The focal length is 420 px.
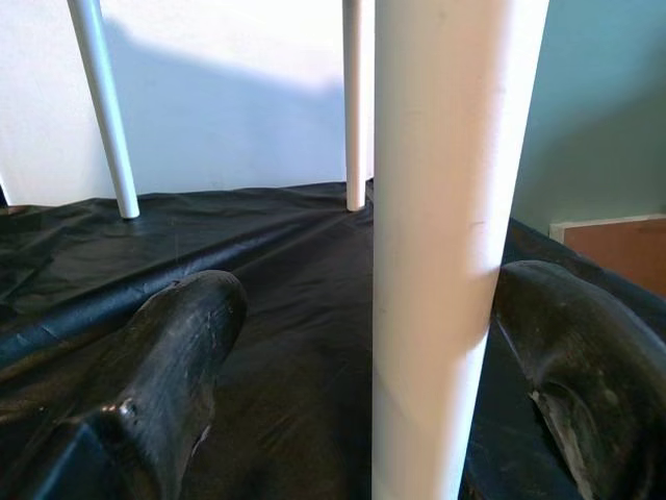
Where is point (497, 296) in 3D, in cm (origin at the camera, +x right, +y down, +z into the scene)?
(3.8, 1.2, 9.5)

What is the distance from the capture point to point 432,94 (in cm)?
7.5

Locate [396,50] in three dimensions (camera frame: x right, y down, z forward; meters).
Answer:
(0.012, -0.035, 0.077)

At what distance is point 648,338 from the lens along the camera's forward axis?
64 millimetres

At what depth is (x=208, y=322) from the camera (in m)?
0.076

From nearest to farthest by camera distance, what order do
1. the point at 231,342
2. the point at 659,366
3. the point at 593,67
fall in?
1. the point at 659,366
2. the point at 231,342
3. the point at 593,67

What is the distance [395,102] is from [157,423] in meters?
0.068

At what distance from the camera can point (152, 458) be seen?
60 mm

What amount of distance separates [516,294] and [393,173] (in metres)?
0.036

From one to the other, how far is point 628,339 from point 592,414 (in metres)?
0.013

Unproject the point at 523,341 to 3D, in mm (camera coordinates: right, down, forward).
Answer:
(39, 20, 85)

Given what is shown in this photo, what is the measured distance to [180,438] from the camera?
0.216 ft

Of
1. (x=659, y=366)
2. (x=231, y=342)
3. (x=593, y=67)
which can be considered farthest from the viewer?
(x=593, y=67)

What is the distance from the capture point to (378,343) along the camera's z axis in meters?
0.106

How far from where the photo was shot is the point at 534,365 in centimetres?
8.1

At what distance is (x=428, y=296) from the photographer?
0.091 m

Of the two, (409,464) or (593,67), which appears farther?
(593,67)

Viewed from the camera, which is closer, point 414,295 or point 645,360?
point 645,360

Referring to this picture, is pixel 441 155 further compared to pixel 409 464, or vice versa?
pixel 409 464

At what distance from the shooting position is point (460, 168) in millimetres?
79

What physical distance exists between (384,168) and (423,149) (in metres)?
0.011

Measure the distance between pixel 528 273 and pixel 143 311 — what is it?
7.6 centimetres
